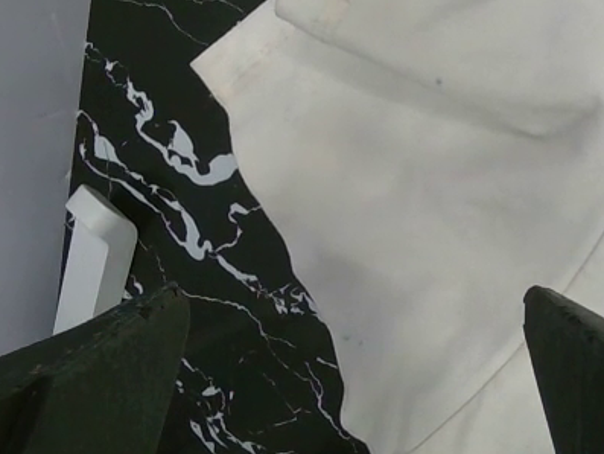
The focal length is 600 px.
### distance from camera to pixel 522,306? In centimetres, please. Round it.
I'd say 21 cm.

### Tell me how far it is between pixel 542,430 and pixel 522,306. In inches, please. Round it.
About 2 in, straight-line.

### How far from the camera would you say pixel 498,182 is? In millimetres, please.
Its depth is about 201 mm.

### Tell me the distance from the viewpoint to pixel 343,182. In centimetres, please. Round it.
24 cm.

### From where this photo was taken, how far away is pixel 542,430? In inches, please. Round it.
8 in, roughly.

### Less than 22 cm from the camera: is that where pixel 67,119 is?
No.

